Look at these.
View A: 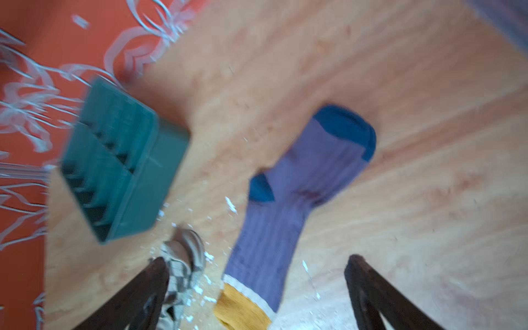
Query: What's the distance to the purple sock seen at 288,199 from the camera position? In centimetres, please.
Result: 25 centimetres from the camera.
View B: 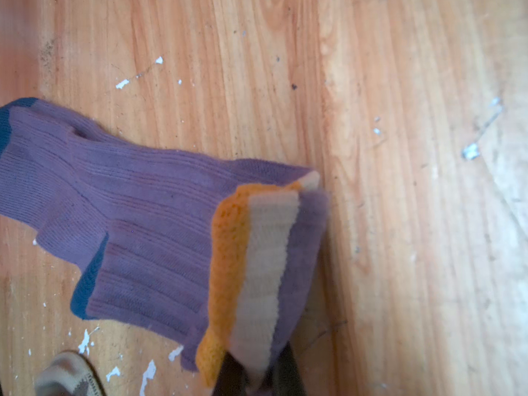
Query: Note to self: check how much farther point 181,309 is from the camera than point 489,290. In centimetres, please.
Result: Around 4 centimetres, I think.
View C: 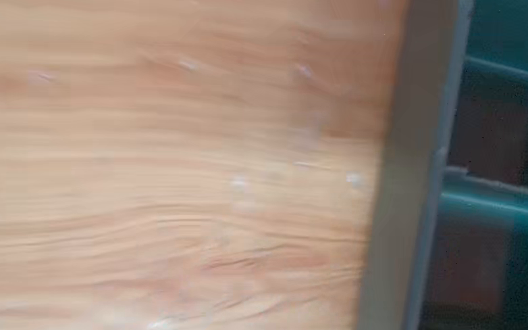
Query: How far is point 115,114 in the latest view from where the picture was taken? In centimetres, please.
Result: 20 centimetres.
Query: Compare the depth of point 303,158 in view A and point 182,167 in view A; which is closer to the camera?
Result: It looks like point 303,158 in view A is nearer.
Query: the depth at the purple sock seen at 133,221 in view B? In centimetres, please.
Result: That's 13 centimetres.
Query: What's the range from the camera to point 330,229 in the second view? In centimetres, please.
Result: It's 10 centimetres away.
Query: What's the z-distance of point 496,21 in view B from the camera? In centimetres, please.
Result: 8 centimetres.
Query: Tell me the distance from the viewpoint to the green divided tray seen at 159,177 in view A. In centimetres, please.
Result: About 34 centimetres from the camera.
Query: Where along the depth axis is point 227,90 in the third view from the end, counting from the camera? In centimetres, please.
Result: It's about 34 centimetres away.
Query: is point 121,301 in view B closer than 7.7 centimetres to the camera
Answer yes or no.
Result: No.
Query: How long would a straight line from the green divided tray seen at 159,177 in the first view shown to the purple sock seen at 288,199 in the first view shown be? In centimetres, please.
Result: Close to 24 centimetres.
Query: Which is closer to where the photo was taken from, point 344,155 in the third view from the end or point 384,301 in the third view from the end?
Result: Going with point 384,301 in the third view from the end.
